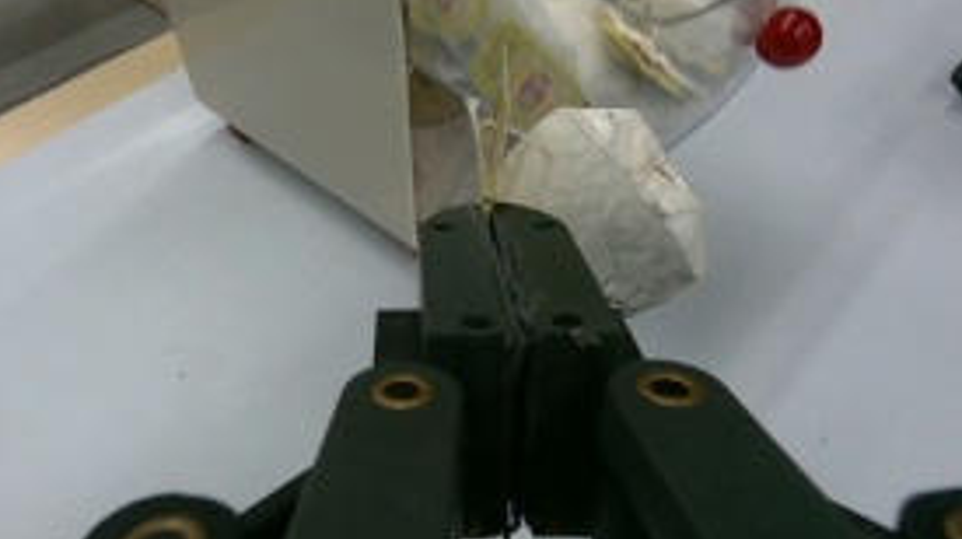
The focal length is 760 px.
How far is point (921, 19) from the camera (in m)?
0.428
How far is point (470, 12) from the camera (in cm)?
21.3
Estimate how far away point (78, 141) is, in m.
0.394
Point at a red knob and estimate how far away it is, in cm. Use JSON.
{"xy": [788, 36], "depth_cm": 20.8}
